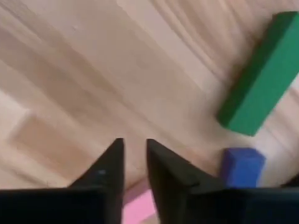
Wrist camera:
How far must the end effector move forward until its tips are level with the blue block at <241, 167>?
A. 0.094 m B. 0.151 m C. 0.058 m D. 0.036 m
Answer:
D
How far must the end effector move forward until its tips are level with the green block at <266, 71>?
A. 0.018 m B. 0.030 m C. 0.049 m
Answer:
B
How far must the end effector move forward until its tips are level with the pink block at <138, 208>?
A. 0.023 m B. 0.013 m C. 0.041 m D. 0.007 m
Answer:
C
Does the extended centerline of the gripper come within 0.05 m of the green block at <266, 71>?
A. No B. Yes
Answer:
A
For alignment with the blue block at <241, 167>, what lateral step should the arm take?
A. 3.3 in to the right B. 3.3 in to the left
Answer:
A
